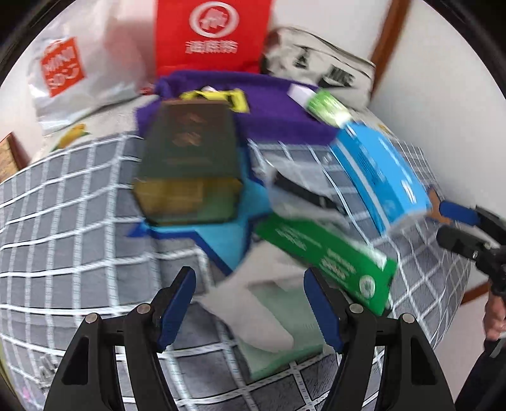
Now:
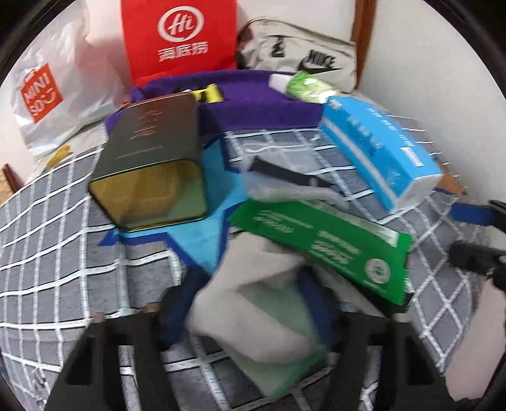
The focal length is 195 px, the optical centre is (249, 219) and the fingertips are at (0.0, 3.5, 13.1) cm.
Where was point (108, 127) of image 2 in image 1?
[138, 120]
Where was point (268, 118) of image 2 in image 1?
[289, 134]
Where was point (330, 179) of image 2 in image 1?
[336, 199]
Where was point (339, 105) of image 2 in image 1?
[354, 133]
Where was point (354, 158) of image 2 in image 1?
[358, 182]
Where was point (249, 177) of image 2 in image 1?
[273, 192]
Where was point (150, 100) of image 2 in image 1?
[186, 102]
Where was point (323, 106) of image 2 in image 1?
[339, 130]
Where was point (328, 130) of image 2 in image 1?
[339, 152]
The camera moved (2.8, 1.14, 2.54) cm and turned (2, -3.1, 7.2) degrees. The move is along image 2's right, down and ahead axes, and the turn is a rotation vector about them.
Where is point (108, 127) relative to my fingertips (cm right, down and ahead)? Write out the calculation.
Match in image 1: (138, 120)
Lens distortion: too large to triangulate
Depth: about 15.2 cm
Right of the camera: about -15.3 cm
Down from the camera: about -10.0 cm
From the fingertips = (right, down, depth) - fingertips = (-15.3, -10.0, 15.2) - (0.0, 3.5, 13.1) = (-15.3, -13.5, 2.1) cm
Would closing now pinch that exact spot? no
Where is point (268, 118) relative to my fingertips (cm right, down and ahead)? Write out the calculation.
Match in image 1: (289, 134)
Lens distortion: large, but it mostly cancels out here
Corrected for the turn = (289, 134) rotated by (-2, 3.1, -7.2) degrees = (289, 136)
Shift in x = 289 - 268 = 21 px
Pixels from centre = 289 - 249 = 40 px
Depth = (focal length * move right - pixels from centre * move ahead) / shift = (195 * 2.8 - 40 * 2.54) / 21 = (546 - 101.6) / 21 = 444.4 / 21 = 21.2 cm
Right of the camera: about 2.3 cm
Down from the camera: about -12.3 cm
From the fingertips = (right, down, depth) - fingertips = (2.3, -12.3, 21.2) - (0.0, 3.5, 13.1) = (2.3, -15.8, 8.1) cm
Would closing now pinch that exact spot? no
